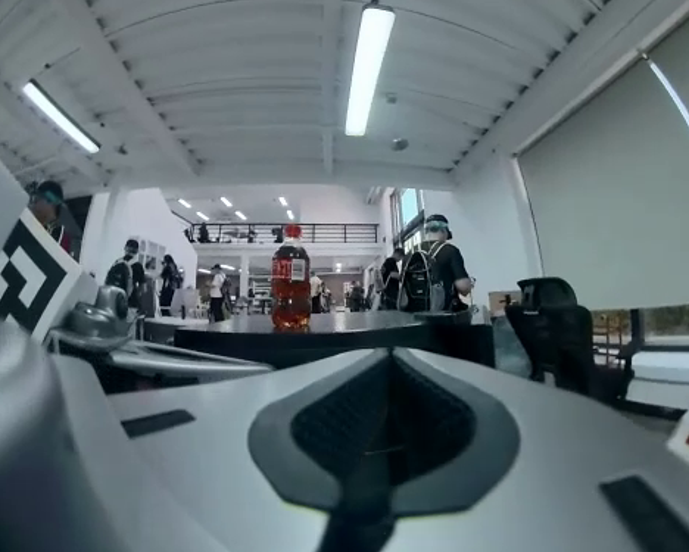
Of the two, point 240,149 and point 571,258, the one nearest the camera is point 571,258.
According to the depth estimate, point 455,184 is 2.81 m from the camera.
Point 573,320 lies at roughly 0.63 m from the camera.
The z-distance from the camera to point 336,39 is 1.03 m.
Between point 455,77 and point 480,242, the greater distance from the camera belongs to point 480,242.
